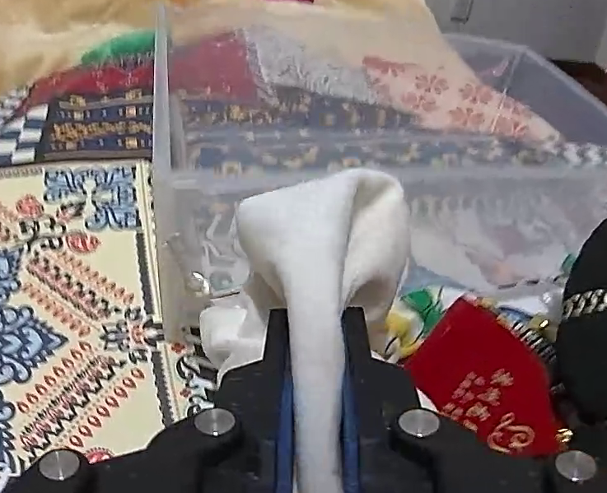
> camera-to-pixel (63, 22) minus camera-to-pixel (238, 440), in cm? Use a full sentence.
Pixel (63, 22) is farther from the camera than pixel (238, 440) by 46.5 centimetres.
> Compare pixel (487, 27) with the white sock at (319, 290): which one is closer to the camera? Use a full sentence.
Between pixel (487, 27) and the white sock at (319, 290), the lens is nearest to the white sock at (319, 290).
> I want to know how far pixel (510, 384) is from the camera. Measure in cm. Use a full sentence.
The distance from the camera to pixel (510, 384) comes out to 15.9 centimetres.
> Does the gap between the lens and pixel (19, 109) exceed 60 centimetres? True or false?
false
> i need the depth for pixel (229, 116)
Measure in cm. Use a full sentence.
From the look of it, pixel (229, 116) is 30.6 centimetres from the camera.
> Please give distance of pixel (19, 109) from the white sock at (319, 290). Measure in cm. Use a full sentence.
The actual distance between pixel (19, 109) and the white sock at (319, 290) is close to 36.4 centimetres.
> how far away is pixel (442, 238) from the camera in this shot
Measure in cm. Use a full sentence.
The distance from the camera to pixel (442, 238) is 19.7 centimetres.
